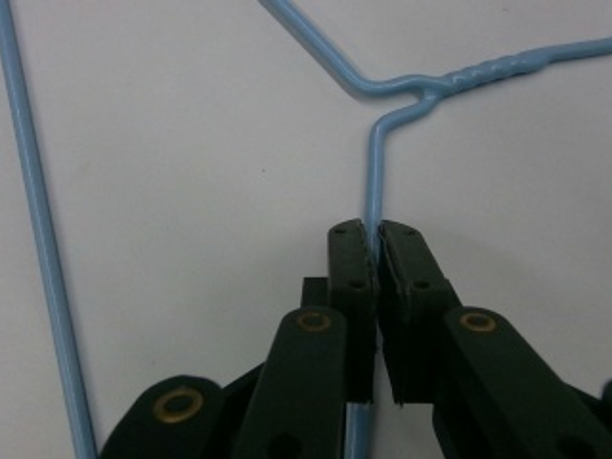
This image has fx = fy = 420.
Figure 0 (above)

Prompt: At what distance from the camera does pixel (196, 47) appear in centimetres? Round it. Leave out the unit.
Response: 12

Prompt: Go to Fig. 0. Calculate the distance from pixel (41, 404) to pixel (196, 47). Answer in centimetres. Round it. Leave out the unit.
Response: 11

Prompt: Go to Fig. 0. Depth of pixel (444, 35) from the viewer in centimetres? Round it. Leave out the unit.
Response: 11

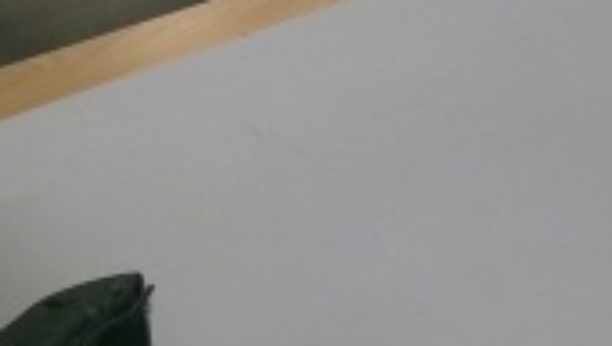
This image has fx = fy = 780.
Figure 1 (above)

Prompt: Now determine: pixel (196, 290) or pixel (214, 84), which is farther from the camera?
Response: pixel (214, 84)

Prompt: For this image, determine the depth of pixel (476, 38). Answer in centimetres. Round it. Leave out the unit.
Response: 48

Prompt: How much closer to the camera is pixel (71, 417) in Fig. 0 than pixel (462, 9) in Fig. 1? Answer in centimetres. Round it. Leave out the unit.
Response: 40

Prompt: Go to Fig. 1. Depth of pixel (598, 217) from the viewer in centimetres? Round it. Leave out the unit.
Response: 34

